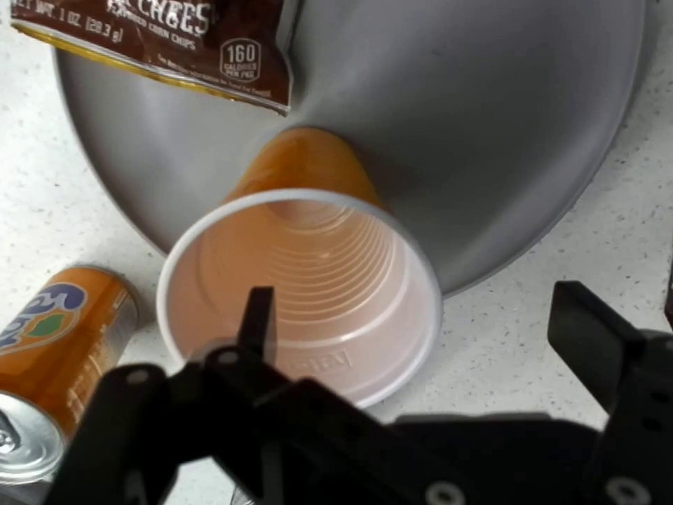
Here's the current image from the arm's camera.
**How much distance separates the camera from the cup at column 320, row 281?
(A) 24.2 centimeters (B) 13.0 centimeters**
(A) 24.2 centimeters

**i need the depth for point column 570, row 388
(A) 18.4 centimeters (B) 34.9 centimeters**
(B) 34.9 centimeters

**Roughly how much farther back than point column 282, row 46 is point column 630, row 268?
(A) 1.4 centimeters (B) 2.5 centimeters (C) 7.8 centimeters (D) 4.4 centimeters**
(C) 7.8 centimeters

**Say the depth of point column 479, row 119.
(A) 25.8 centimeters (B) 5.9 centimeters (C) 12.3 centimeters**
(A) 25.8 centimeters

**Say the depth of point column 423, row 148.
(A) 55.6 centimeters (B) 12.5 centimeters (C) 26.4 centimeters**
(C) 26.4 centimeters

